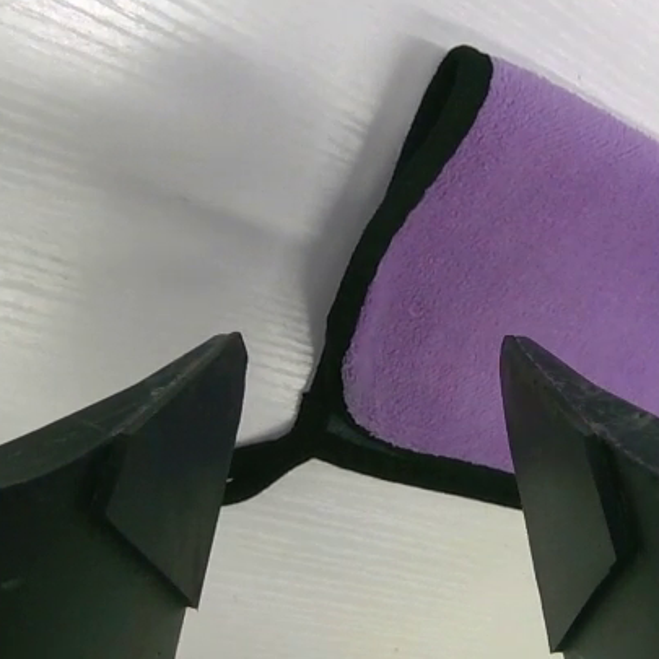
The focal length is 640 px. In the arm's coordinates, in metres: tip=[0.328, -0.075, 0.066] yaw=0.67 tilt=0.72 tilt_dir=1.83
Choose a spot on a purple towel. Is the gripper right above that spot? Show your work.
Purple towel: at (539, 220)
Where the gripper would land: (321, 290)
Offset right in the image ≈ 0.076 m
Offset up in the image ≈ 0.018 m
Image right, in the arm's axes = (cos(yaw), sin(yaw)) = (cos(0.67), sin(0.67)) = (0.784, 0.621)
Image up, in the arm's axes = (-sin(yaw), cos(yaw)) = (-0.621, 0.784)
Move = offset right * image right + offset up * image up = 0.076 * (0.784, 0.621) + 0.018 * (-0.621, 0.784) = (0.048, 0.061) m
Target = tip + move = (0.328, -0.075) + (0.048, 0.061) = (0.376, -0.014) m
Distance to move = sqrt(0.048^2 + 0.061^2) = 0.078 m
Lined up (within 0.02 m)? 0.078 >= 0.02, so no
